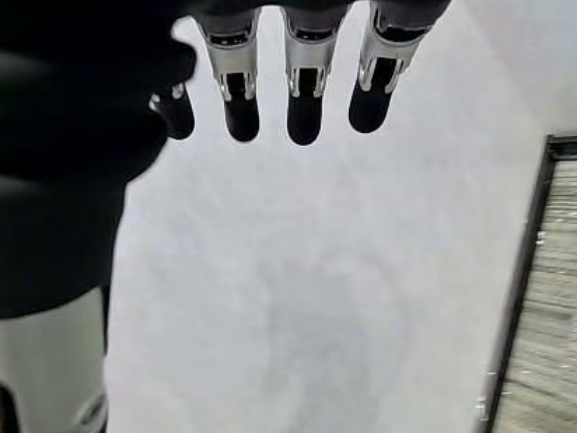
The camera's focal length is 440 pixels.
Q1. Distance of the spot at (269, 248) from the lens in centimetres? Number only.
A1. 39.3

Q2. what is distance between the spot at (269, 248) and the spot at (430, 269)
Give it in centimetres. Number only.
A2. 26.2

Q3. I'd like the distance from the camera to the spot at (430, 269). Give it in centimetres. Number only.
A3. 56.4

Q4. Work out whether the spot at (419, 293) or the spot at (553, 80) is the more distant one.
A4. spot at (553, 80)

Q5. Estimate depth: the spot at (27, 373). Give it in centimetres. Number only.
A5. 6.6

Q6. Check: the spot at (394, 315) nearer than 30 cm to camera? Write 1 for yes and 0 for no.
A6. 0

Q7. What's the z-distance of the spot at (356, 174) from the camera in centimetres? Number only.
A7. 46.1

